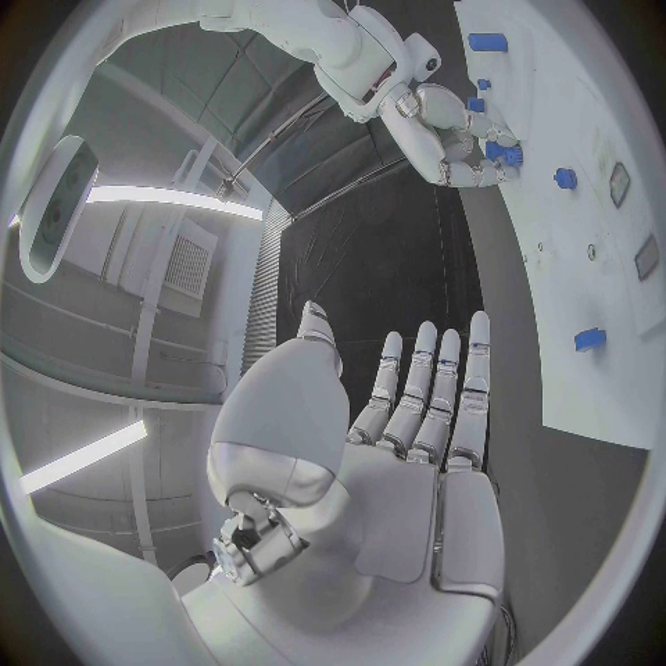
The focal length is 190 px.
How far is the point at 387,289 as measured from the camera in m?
0.90

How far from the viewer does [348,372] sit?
3.252 ft

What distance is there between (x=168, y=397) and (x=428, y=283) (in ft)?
7.71

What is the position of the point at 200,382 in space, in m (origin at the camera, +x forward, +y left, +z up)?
(2.014, 1.715, -0.484)

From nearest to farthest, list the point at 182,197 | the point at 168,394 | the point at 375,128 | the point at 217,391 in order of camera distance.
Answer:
the point at 375,128 → the point at 182,197 → the point at 168,394 → the point at 217,391

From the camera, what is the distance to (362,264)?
40.32 inches

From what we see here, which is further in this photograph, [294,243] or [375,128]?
[294,243]

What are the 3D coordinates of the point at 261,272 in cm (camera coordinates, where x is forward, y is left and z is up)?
(183.8, 77.1, 51.5)

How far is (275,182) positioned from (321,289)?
79.1 cm

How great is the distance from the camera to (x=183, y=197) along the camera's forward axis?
112.7 cm

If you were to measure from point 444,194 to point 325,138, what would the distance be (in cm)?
77.2

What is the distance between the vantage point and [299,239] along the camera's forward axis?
1.46 metres

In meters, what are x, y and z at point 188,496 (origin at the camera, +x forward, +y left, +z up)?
(1.918, 2.214, -1.939)

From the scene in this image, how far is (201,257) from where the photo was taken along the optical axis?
1862 millimetres

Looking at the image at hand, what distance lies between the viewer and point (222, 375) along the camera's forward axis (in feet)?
6.43

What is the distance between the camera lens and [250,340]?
70.69 inches

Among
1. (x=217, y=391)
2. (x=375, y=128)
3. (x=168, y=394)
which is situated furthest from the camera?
(x=217, y=391)

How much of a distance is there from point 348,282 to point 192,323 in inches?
79.78

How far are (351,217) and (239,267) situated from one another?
1.54 meters

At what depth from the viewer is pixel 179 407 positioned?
148.3 centimetres

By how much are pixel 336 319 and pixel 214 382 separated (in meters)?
1.84

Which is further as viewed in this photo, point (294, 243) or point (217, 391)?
point (217, 391)

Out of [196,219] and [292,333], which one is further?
[196,219]
